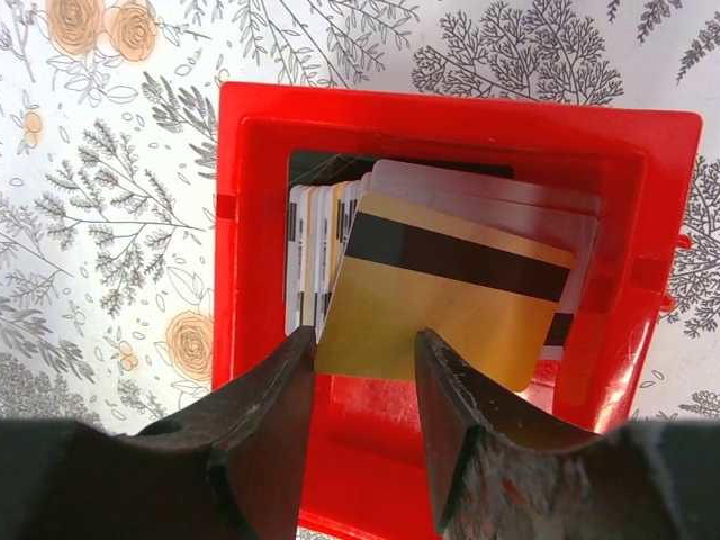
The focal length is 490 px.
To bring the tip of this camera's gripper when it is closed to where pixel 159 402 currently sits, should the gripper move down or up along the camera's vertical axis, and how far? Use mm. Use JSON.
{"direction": "down", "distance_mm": 56}

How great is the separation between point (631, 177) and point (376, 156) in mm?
70

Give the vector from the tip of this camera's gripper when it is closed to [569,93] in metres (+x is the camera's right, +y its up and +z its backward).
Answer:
(0.074, 0.084, -0.025)

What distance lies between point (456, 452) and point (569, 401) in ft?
0.267

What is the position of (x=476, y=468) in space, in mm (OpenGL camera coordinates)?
(16, -27, -65)

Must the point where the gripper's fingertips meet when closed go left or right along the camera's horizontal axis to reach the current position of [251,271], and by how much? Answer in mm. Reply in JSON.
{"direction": "left", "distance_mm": 36}

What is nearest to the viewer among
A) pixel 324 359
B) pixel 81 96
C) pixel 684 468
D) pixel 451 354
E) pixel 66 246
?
pixel 684 468

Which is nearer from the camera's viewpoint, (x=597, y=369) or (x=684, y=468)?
(x=684, y=468)

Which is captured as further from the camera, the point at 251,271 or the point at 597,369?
the point at 251,271

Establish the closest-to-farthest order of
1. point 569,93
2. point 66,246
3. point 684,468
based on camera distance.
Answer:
1. point 684,468
2. point 569,93
3. point 66,246

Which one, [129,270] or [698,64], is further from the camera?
[129,270]

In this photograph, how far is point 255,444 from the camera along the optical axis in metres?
0.070

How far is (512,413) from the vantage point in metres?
0.080

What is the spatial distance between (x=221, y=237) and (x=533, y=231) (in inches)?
3.64

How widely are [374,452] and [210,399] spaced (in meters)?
0.158

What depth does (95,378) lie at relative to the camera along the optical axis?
294 millimetres

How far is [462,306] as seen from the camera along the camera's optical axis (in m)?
0.141

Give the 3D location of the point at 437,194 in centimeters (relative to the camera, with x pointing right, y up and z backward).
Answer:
(2.2, 2.2, -14.0)

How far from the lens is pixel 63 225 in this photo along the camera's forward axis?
0.919 ft

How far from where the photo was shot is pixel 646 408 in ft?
0.601

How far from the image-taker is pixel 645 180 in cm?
11.4

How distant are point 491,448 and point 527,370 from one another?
0.092 meters

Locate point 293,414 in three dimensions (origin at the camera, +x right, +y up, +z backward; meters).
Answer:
(-0.014, -0.030, -0.100)

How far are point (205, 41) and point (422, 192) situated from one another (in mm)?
148

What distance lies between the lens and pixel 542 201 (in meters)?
0.139

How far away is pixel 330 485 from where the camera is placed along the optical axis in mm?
209

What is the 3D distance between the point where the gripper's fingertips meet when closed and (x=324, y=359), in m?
0.015
